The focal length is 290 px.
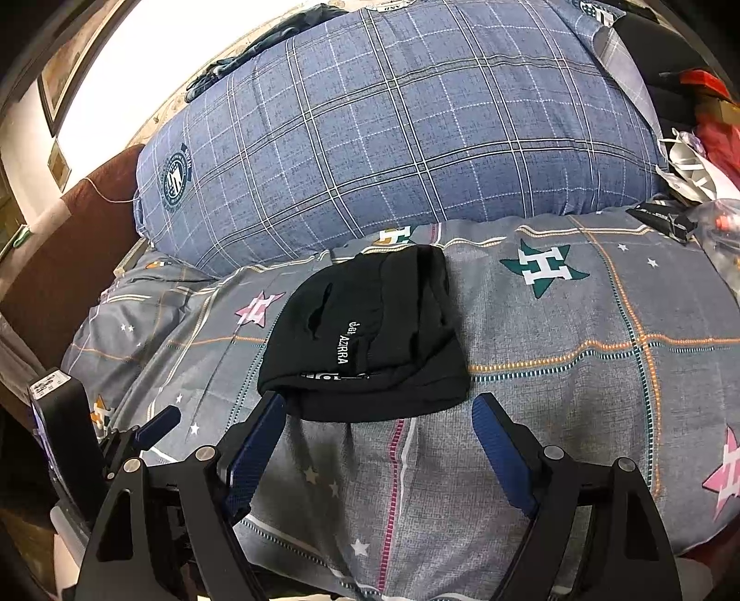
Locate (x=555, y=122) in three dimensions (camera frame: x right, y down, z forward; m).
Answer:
(0.293, -0.292, 0.318)

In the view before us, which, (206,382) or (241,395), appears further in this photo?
(206,382)

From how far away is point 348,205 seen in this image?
1.592ft

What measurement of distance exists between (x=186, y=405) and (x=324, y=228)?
1.275 feet

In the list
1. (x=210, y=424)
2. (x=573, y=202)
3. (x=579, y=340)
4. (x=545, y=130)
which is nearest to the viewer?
(x=579, y=340)

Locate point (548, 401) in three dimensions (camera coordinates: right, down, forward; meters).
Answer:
(0.141, 0.078, 0.183)

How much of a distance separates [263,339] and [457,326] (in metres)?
0.25

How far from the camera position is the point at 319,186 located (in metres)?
0.48

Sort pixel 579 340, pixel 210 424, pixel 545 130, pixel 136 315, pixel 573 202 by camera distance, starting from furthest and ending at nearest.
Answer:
pixel 136 315, pixel 573 202, pixel 545 130, pixel 210 424, pixel 579 340

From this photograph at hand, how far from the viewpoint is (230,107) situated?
43.9cm

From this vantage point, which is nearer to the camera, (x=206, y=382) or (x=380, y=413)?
(x=380, y=413)

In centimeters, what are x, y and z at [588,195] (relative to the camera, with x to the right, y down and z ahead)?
(37.6, -19.0, 36.3)

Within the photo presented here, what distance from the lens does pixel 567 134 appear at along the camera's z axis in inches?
12.63

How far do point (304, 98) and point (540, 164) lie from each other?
416 millimetres

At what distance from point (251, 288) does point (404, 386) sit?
392mm

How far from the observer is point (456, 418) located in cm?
20.9

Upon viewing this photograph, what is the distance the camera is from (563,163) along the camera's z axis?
34.5 centimetres

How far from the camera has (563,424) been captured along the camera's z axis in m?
0.16

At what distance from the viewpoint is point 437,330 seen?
229 mm

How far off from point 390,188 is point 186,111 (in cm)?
55.8

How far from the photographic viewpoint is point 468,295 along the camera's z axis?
290mm

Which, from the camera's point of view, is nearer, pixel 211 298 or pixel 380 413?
pixel 380 413

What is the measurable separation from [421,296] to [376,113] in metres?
0.34
